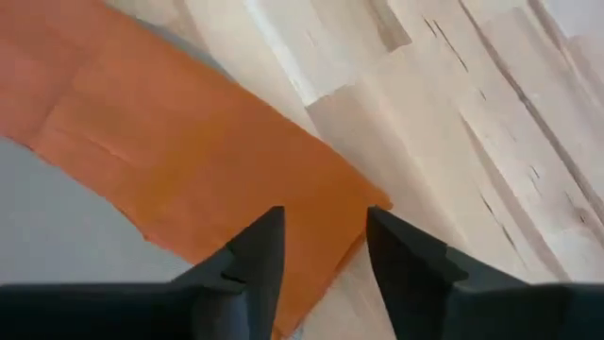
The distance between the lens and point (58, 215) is 8.5 in.
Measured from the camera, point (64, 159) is 8.5 in away.
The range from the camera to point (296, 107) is 8.4 in.
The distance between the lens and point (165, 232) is 8.1 in.
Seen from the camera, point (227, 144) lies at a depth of 8.1 in.
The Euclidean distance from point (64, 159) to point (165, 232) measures 3.6 in.
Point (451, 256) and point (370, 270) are 5.4 in apart.
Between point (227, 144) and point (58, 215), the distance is 5.2 in.
